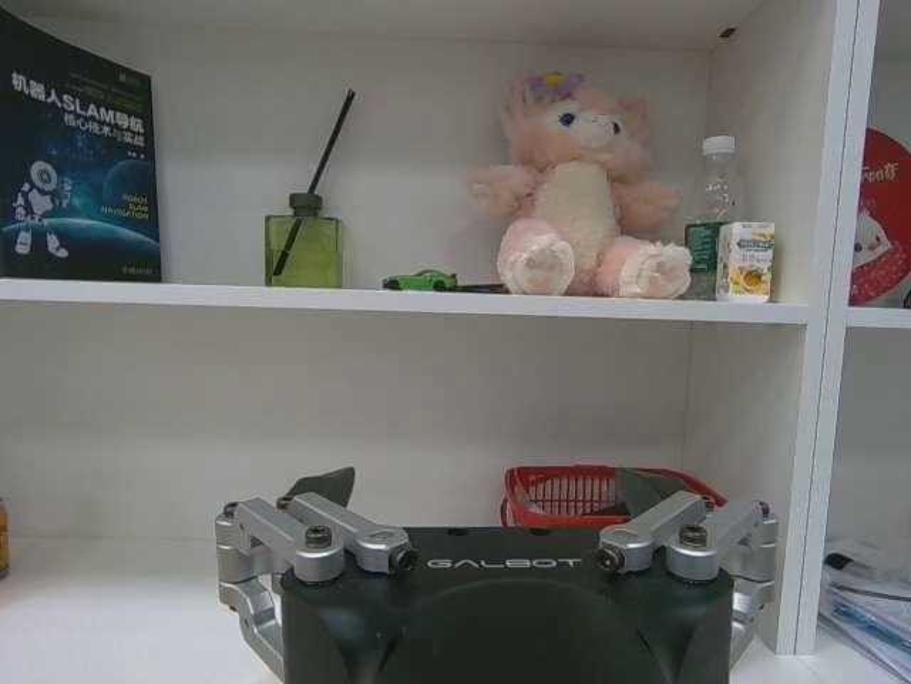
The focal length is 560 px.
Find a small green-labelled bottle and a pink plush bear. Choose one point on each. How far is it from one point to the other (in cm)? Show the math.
Small green-labelled bottle: pixel (305, 238), depth ≈ 69.1 cm
Pink plush bear: pixel (574, 191), depth ≈ 62.0 cm
Offset across the image ≈ 32.0 cm
Depth offset = 69.1 - 62.0 = 7.1 cm
Total distance = √(offset across the image² + depth offset²) = √(32.0² + 7.1²) = 32.8 cm
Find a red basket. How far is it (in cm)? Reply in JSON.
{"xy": [545, 495], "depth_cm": 75.7}
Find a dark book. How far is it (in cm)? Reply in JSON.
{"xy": [77, 138], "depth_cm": 60.8}
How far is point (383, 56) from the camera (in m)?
0.704
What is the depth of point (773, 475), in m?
0.565
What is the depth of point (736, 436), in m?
0.638
